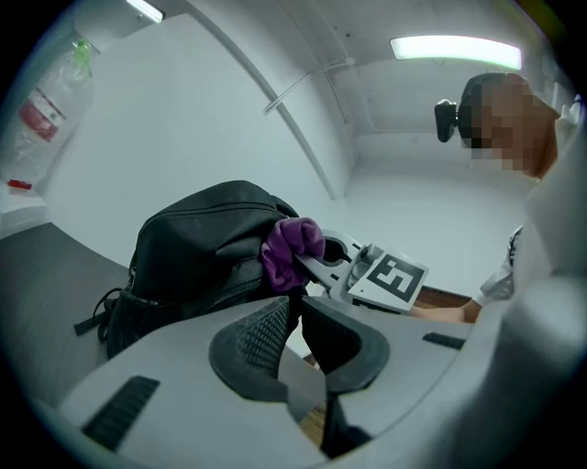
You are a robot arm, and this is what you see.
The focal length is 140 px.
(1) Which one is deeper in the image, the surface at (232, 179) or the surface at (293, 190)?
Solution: surface at (293, 190)
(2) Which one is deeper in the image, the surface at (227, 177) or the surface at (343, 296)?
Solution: surface at (227, 177)
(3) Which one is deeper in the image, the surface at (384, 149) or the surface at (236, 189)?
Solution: surface at (384, 149)
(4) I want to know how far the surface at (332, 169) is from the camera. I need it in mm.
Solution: 1496
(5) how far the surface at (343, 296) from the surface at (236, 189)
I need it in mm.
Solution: 203
